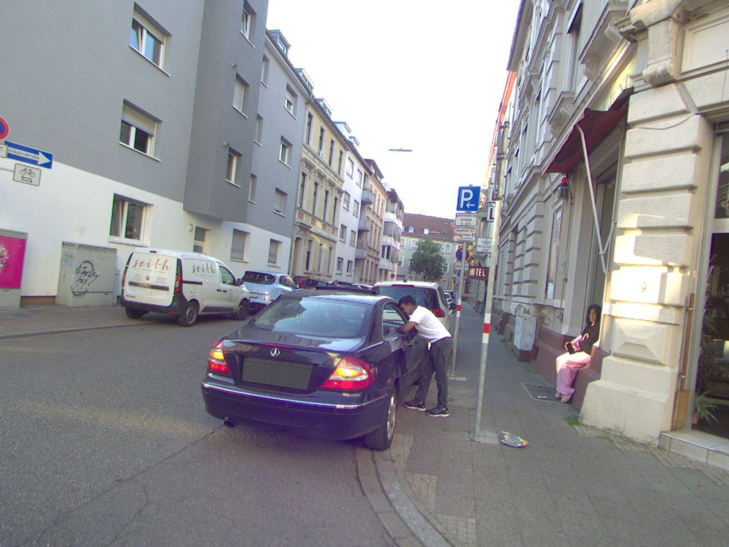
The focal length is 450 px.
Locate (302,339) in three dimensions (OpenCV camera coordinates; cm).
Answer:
(-55, 57, 397)

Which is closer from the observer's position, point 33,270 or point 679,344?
point 679,344

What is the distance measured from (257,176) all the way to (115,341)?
1451 centimetres

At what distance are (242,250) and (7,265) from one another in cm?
1197

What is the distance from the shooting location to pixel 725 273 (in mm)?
8672

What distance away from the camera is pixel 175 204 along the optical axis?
612 inches

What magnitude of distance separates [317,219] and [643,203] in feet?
87.4

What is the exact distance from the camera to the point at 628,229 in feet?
17.6

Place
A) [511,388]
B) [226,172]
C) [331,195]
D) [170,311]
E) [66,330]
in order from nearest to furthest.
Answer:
[511,388] → [66,330] → [170,311] → [226,172] → [331,195]

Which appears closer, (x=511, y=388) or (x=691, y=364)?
(x=691, y=364)

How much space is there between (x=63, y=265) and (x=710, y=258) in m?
13.0

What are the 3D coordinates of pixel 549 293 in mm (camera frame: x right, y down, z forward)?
(4252, 438, 10462)

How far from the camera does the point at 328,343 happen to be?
12.5ft

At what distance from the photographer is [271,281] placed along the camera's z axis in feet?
52.0

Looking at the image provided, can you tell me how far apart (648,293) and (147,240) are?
549 inches

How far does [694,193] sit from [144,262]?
10.5 metres

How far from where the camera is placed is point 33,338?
307 inches

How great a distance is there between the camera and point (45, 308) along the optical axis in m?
10.4

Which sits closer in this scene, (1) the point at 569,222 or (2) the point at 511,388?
(2) the point at 511,388

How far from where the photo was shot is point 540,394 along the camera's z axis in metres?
7.02

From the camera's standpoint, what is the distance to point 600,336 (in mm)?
6492

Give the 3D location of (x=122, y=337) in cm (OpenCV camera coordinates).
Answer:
(-471, 119, 857)

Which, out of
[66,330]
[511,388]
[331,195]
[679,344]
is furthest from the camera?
[331,195]
